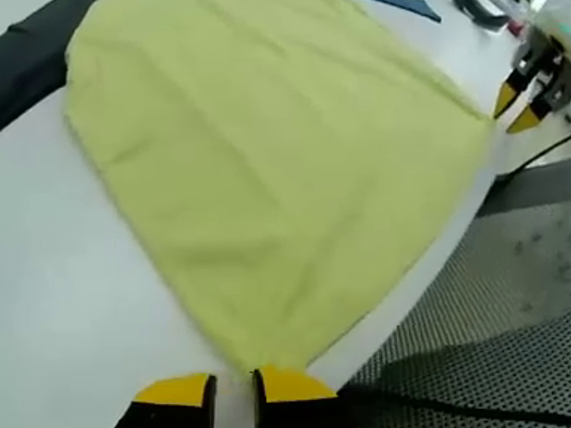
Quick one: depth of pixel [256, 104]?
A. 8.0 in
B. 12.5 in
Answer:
A. 8.0 in
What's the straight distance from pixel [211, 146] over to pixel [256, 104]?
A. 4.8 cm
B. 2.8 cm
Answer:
A. 4.8 cm
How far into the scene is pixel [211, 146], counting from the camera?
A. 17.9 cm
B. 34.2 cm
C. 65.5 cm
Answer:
A. 17.9 cm
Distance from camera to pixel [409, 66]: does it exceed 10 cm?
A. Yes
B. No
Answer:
A. Yes
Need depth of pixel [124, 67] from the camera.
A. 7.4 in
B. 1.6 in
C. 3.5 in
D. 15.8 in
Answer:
A. 7.4 in
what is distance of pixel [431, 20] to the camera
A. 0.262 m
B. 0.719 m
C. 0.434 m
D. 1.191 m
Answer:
C. 0.434 m
